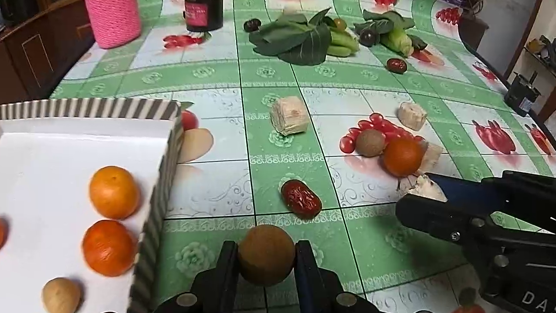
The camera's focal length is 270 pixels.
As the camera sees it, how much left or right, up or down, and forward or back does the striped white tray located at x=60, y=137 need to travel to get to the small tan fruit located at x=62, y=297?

7.5cm right / 9.9cm down / 8.5cm back

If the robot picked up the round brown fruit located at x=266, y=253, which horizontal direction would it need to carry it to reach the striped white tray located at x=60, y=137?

left

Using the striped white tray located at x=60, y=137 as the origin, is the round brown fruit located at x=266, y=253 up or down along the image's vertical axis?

down

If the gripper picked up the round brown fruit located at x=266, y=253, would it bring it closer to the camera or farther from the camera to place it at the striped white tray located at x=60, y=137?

farther

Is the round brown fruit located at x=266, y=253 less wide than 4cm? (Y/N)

Y

